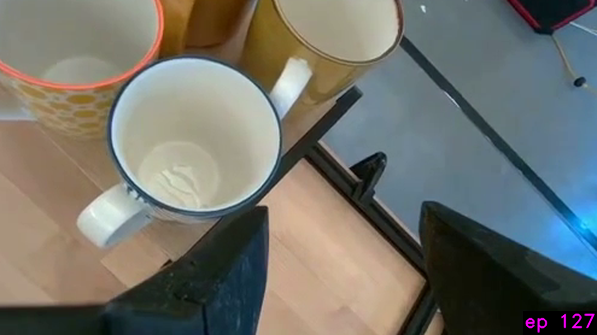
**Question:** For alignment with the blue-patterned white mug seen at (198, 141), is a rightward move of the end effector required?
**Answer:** No.

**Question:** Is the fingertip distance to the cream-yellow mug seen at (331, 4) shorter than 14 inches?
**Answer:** Yes.

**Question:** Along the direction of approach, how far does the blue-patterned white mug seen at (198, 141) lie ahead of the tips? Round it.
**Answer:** Around 6 inches.

